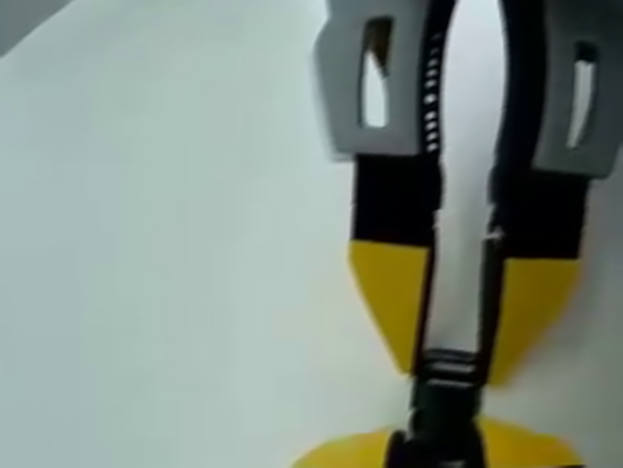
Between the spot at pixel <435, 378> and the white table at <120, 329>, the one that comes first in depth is the spot at pixel <435, 378>.
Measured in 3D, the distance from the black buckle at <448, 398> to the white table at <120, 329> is 5.6 inches.
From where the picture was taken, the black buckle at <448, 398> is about 4.5 inches away.
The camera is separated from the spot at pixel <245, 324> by 6.5 inches.
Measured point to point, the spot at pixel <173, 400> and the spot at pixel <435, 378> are 3.9 inches apart.
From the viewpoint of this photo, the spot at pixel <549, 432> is 4.3 inches away.
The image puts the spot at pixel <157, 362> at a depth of 6.5 inches.
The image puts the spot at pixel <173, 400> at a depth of 6.0 inches.
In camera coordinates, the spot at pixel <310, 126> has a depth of 9.3 inches.
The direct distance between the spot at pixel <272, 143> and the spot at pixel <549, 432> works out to 7.6 inches.
